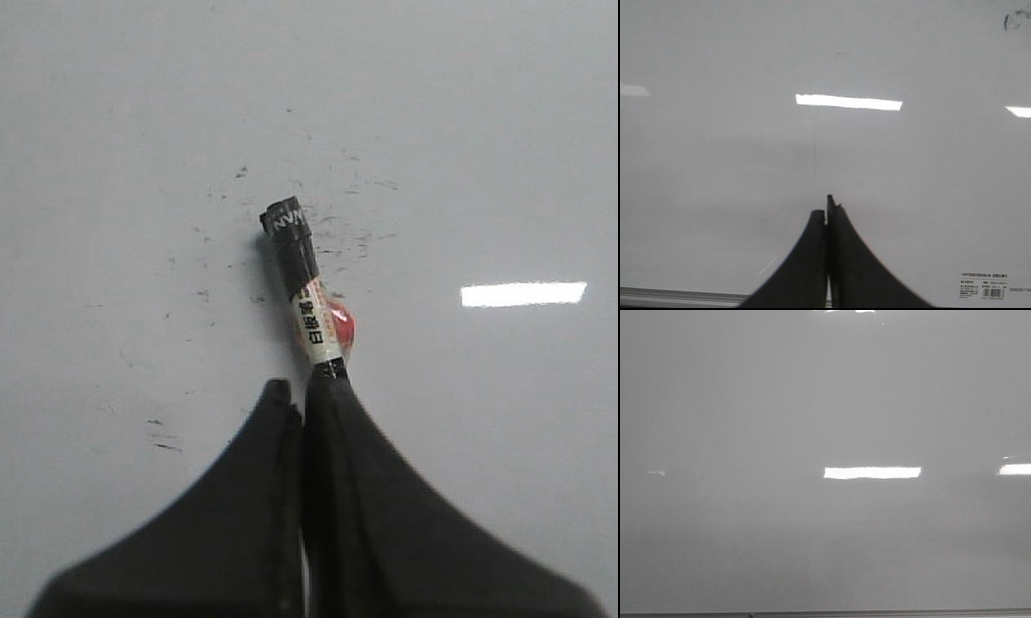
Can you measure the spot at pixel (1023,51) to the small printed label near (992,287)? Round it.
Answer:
I get 0.24 meters.
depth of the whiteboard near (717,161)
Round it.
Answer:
Its depth is about 0.31 meters.
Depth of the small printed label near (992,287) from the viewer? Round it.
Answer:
Its depth is about 0.33 meters.
